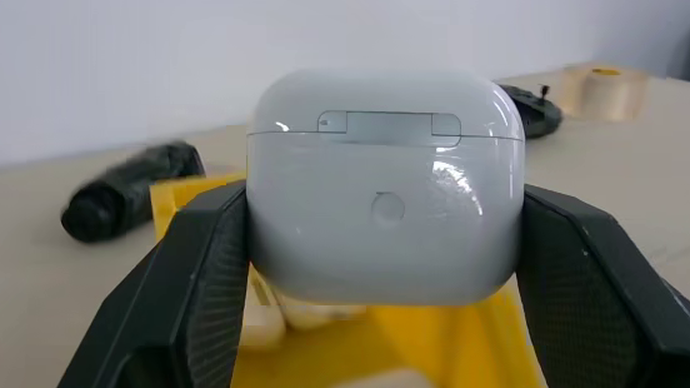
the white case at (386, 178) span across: 5.0 centimetres
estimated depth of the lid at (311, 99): 9.0 centimetres
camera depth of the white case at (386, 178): 8.8 centimetres
